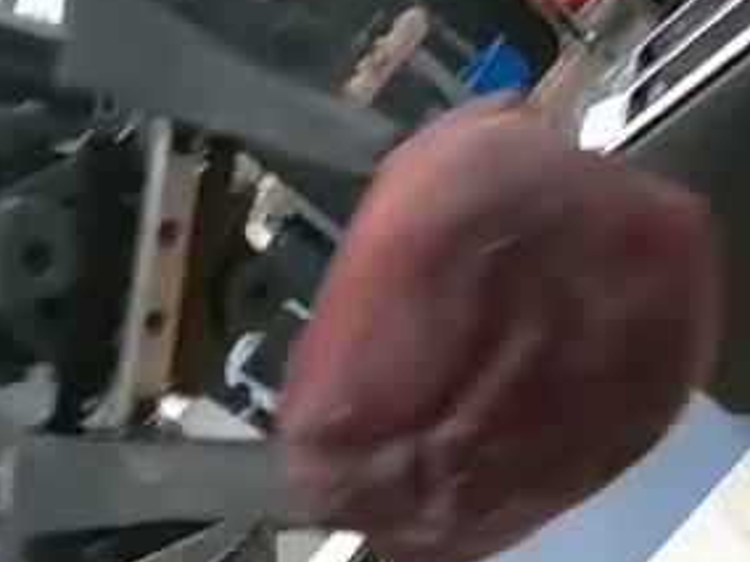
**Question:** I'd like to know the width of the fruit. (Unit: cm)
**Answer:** It's about 5.4 cm across.

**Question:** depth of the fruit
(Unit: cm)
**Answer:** 11.8 cm.

